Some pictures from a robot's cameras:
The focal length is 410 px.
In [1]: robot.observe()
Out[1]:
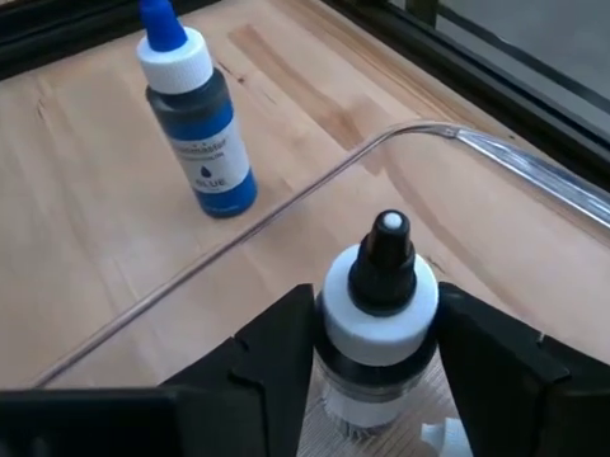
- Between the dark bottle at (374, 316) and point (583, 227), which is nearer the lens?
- The dark bottle at (374, 316).
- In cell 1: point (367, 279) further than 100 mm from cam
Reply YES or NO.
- NO.
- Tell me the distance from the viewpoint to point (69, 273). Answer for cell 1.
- Roughly 223 mm.
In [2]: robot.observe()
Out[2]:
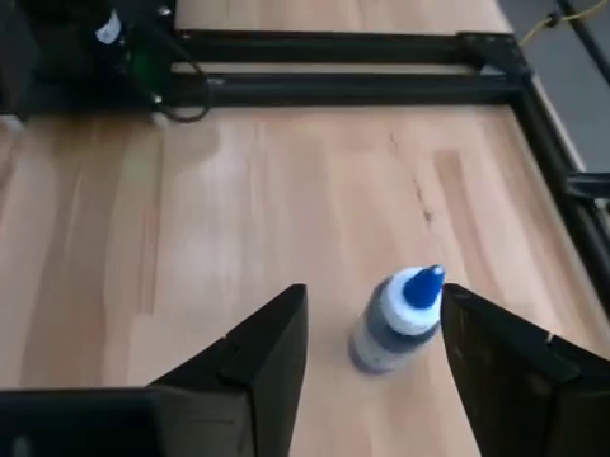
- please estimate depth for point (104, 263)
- Roughly 275 mm.
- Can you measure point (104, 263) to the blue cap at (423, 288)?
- Roughly 208 mm.
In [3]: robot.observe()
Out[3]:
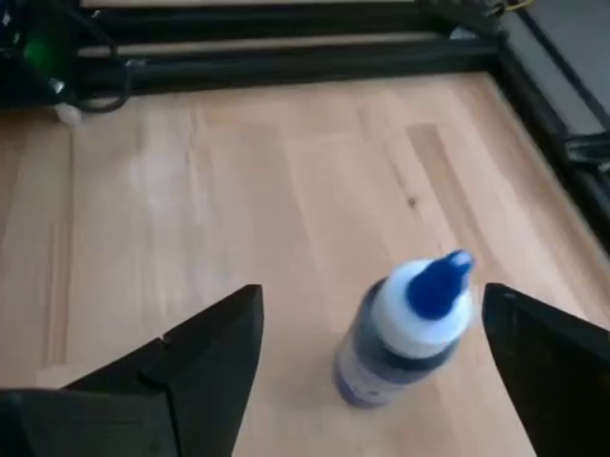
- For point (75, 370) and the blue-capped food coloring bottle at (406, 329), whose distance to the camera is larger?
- Point (75, 370).
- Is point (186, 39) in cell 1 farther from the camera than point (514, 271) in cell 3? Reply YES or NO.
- NO.
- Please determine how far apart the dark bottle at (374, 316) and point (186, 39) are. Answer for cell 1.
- Roughly 137 mm.
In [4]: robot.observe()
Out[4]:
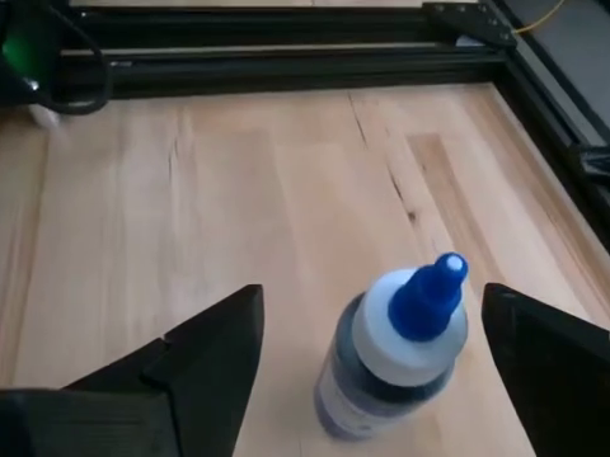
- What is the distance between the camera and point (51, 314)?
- Roughly 189 mm.
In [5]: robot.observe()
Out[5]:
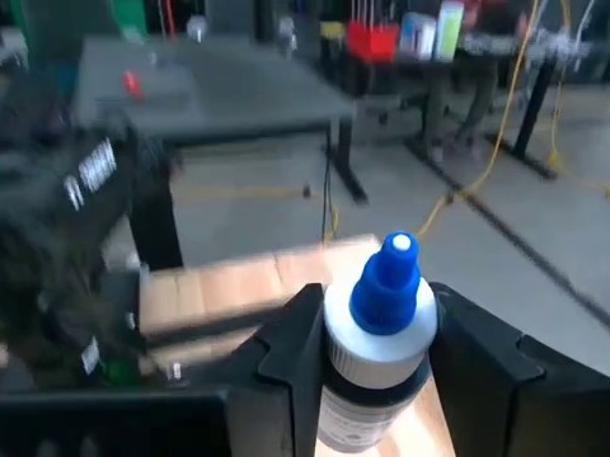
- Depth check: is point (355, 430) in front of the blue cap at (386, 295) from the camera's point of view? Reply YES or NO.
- NO.
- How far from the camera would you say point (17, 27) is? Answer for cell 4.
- Roughly 249 mm.
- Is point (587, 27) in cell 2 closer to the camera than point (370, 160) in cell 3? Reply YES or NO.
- NO.
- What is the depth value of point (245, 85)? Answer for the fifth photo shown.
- Roughly 939 mm.
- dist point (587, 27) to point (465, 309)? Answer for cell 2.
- Roughly 2567 mm.
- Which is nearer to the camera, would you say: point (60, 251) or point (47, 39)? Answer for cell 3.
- Point (60, 251).
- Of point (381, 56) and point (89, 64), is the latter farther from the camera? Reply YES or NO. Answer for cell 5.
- NO.
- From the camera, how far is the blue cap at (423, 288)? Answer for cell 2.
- Roughly 166 mm.
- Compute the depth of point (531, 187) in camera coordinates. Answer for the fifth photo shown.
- Roughly 2609 mm.
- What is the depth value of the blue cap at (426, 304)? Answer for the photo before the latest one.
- Roughly 89 mm.
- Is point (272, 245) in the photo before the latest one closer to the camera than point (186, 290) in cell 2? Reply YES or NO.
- YES.
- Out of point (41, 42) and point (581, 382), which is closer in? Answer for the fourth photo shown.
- Point (581, 382).
